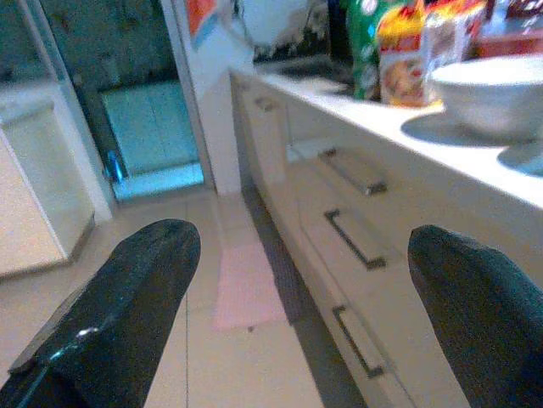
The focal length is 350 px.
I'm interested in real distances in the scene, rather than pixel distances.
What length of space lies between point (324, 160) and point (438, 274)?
563mm

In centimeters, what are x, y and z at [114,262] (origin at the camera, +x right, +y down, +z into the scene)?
(-3.4, 1.2, 7.3)

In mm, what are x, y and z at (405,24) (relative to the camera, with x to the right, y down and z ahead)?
(184, -251, 477)

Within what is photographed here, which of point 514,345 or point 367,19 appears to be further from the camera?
point 367,19

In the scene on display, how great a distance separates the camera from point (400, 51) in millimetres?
493

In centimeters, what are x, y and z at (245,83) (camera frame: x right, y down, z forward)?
(-11.0, -46.2, 132.2)

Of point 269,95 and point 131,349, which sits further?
point 269,95

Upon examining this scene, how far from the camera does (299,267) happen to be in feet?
3.994

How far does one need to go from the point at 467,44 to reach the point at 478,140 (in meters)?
0.218

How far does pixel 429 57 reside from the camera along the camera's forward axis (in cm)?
48.8

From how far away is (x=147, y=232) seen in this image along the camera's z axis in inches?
3.32

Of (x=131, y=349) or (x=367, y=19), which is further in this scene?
(x=367, y=19)

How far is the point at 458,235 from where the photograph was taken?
87mm

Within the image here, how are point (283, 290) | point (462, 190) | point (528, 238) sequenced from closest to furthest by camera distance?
point (528, 238) → point (462, 190) → point (283, 290)

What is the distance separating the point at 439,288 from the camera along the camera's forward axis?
85 mm

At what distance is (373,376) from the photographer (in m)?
0.686

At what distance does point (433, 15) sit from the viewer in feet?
1.619

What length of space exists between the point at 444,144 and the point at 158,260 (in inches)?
14.42

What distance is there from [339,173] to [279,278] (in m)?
0.827

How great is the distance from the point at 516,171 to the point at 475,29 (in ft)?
1.051

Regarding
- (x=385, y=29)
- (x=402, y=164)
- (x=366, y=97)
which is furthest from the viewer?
(x=366, y=97)

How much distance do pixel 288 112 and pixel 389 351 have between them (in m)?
0.552

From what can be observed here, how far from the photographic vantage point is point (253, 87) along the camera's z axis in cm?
118.5
